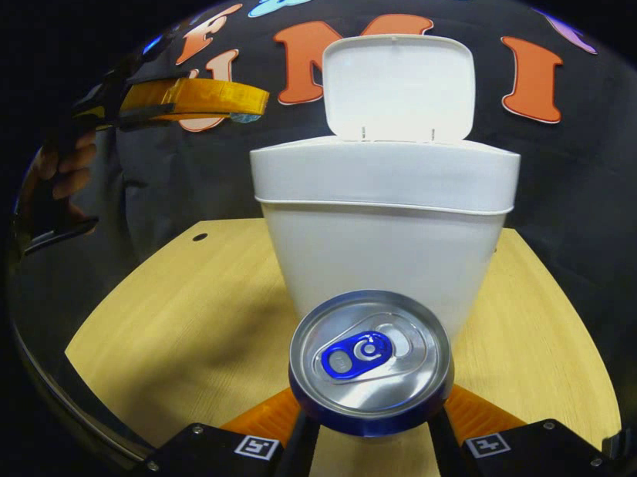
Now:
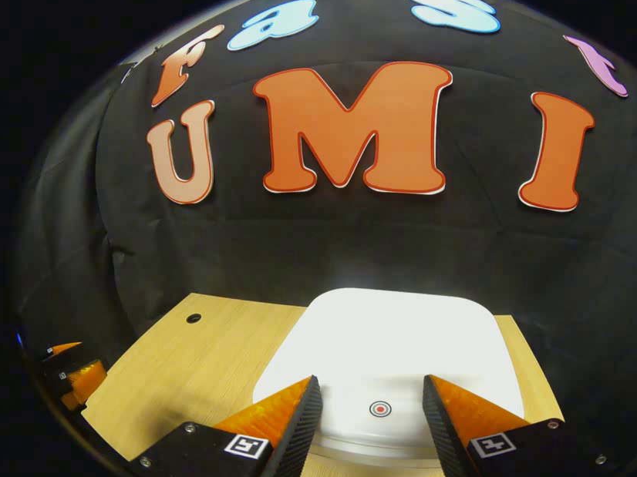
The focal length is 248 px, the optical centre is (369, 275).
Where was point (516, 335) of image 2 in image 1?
[524, 248]
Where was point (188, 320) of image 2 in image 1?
[194, 239]
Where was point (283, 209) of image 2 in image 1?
[293, 121]
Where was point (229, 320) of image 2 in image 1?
[234, 234]
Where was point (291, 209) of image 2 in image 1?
[300, 121]
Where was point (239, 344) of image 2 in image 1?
[243, 249]
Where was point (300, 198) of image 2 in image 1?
[310, 108]
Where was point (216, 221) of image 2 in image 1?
[229, 139]
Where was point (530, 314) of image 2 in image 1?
[533, 228]
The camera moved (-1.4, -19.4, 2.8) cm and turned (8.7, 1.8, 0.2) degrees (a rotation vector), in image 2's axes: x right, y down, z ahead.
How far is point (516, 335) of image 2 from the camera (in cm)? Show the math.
Same point in image 1: (524, 248)
Lens distortion: too large to triangulate
Depth by eye ≈ 59.5 cm
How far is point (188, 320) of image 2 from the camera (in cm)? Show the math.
Same point in image 1: (194, 239)
Lens distortion: too large to triangulate
Depth by eye ≈ 64.2 cm
